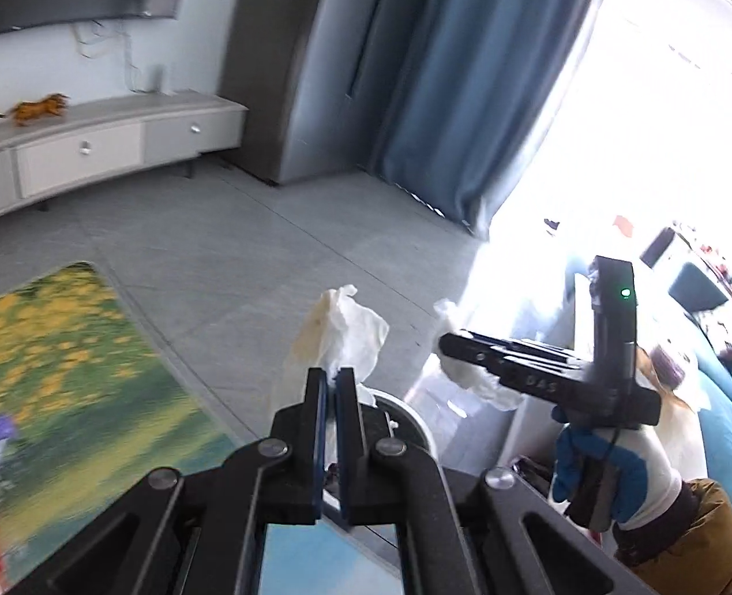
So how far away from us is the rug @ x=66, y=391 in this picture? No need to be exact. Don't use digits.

Twenty-five centimetres.

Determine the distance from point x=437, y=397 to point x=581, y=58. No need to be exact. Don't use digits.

One hundred eighty-six centimetres.

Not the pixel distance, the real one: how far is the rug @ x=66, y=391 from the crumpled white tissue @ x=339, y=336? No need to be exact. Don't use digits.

Thirty-two centimetres.

